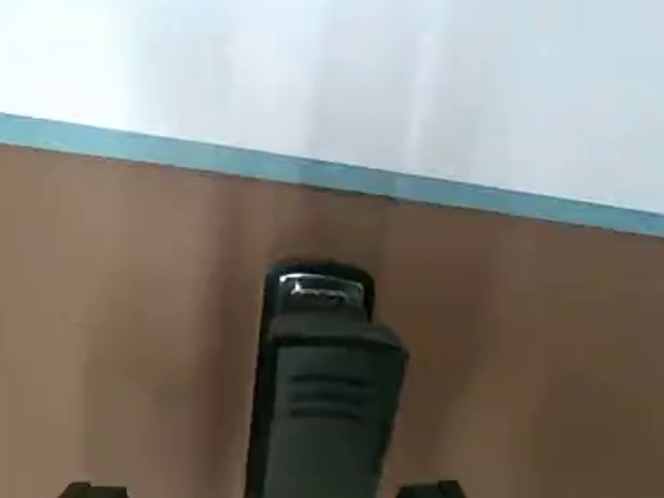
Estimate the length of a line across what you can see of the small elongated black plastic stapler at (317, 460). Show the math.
Actual size ≈ 3.4 cm
Opposite edges: (246, 453), (382, 467)
Apparent size = √((382 − 246)² + (467 − 453)²) = 137 px
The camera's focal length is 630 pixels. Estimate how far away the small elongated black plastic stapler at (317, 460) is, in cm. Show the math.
Depth = focal length × actual size ÷ apparent size = 630 × 3.4 ÷ 137 = 15.6 cm
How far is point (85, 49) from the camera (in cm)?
20.6
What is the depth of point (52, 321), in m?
0.22
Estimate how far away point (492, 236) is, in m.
0.23
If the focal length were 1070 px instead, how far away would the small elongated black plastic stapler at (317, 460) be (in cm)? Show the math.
Depth = focal length × actual size ÷ apparent size = 1070 × 3.4 ÷ 137 = 26.6 cm
